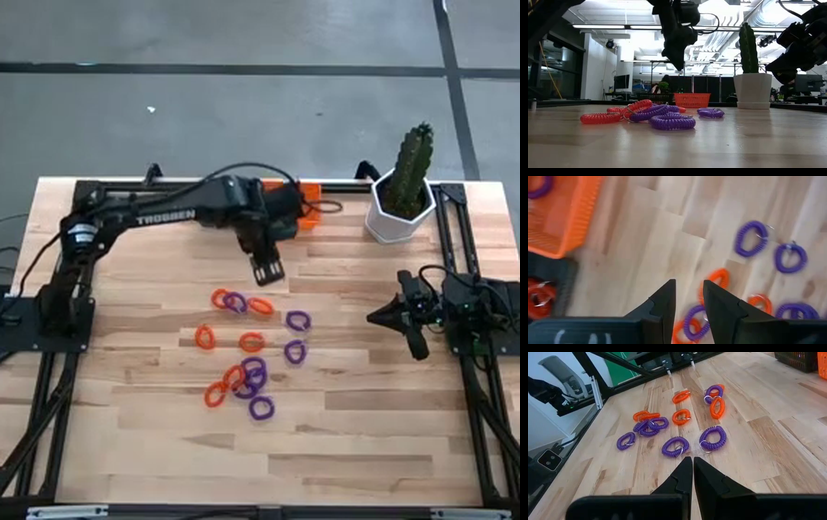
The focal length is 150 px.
To line the gripper up with the purple keychain at (538, 187), it should move 20.2 cm left and 8.1 cm up.
Ignoring sideways offset, the purple keychain at (538, 187) is ahead of the fingertips along the approach axis by 13.0 cm.
To line the gripper up with the black basket at (556, 281), it needs to move 18.9 cm left.
Along the gripper's pointing direction, the black basket at (556, 281) lies ahead of the fingertips by 9.8 cm.
